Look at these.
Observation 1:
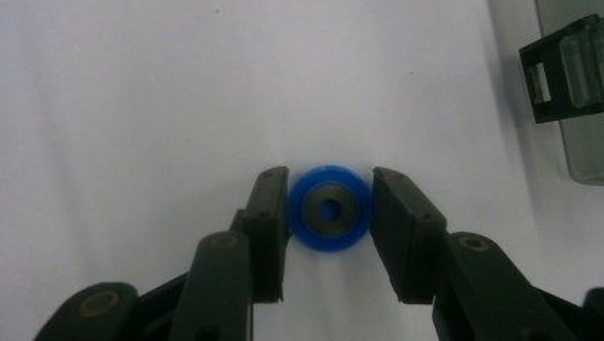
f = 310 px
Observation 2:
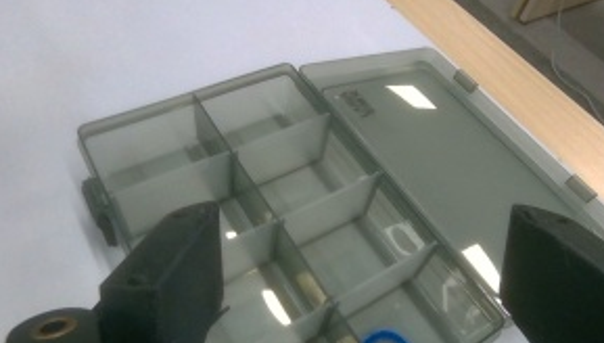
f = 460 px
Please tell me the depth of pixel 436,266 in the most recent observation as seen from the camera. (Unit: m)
That's 0.235m.
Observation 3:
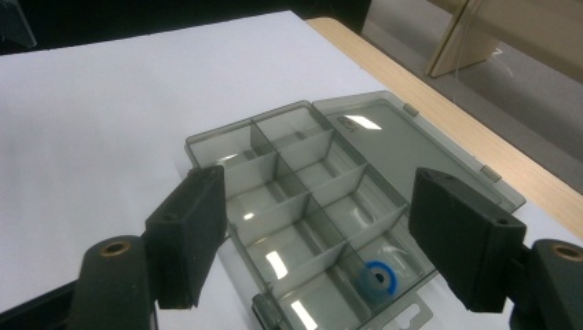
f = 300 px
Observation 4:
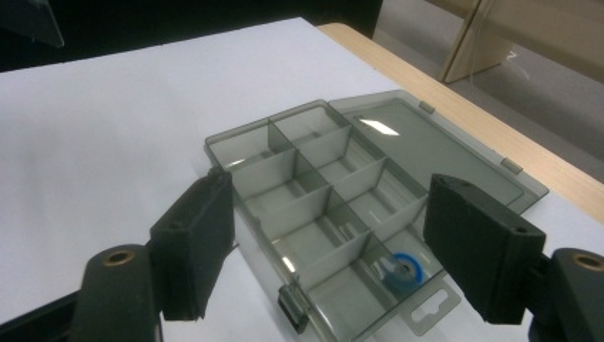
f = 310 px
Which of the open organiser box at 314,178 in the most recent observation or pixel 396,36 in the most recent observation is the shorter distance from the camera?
The open organiser box at 314,178 in the most recent observation.
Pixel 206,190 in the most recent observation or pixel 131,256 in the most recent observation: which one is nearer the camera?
Pixel 131,256 in the most recent observation is nearer the lens.
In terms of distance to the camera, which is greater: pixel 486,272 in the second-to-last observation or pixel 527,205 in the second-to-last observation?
My answer is pixel 527,205 in the second-to-last observation.
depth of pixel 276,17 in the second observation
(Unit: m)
About 0.391m.
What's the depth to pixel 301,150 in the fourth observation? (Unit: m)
I'd say 0.276m.
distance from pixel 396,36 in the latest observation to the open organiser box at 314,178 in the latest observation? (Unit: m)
approx 2.198m
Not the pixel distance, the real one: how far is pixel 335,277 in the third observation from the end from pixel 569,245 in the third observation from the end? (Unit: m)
I'd say 0.180m.
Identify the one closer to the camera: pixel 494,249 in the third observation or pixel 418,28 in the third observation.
I'd say pixel 494,249 in the third observation.
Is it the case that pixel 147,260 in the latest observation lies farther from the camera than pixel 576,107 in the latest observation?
No
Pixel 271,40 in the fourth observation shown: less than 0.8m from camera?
Yes
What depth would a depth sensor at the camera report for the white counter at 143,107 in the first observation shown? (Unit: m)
The white counter at 143,107 in the first observation shown sits about 0.107m away.
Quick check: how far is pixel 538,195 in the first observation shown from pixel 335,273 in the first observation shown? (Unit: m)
Just about 0.081m.
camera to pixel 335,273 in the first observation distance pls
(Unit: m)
0.112m or so.
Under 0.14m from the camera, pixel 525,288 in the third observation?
Yes
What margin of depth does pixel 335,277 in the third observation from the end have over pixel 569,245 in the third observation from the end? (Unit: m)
by 0.172m
